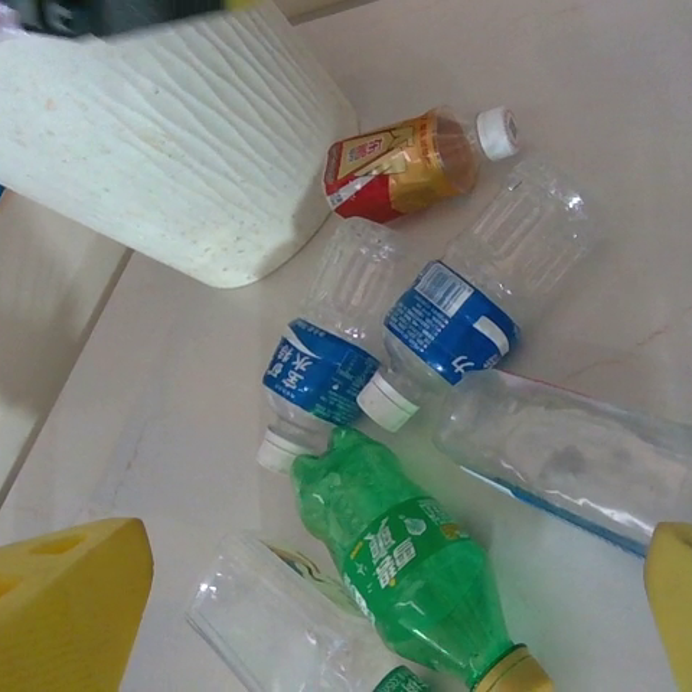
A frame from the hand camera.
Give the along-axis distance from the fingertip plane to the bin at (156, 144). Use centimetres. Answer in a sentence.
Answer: Only counting the approach direction, the bin at (156, 144) is forward of the fingertip plane by 31.1 centimetres.
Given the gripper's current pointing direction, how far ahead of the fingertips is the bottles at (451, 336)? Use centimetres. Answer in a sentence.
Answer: Along the tool axis, the bottles at (451, 336) sits beyond the tool tip by 18.5 centimetres.
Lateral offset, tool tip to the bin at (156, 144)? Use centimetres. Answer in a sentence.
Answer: Taken left-right from the claw, the bin at (156, 144) is located 15.5 centimetres left.
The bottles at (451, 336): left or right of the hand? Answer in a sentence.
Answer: With the gripper as reference, the bottles at (451, 336) sits to the right.
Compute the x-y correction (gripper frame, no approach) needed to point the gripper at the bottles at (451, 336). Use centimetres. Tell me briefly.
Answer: It's 2.7 centimetres right and 5.0 centimetres down.
